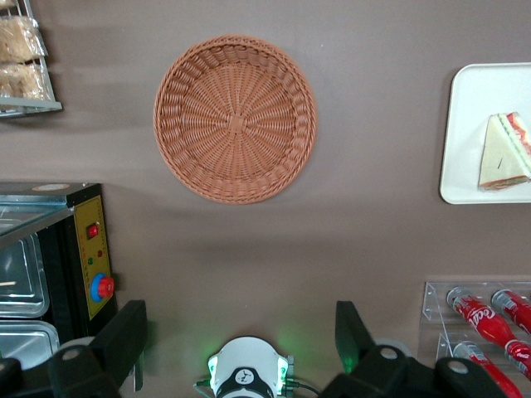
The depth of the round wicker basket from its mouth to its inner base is 4 cm.
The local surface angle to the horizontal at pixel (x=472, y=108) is 0°.
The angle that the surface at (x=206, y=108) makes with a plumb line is 88°.
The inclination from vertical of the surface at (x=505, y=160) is 8°.
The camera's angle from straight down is 14°.
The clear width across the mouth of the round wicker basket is 27 cm.
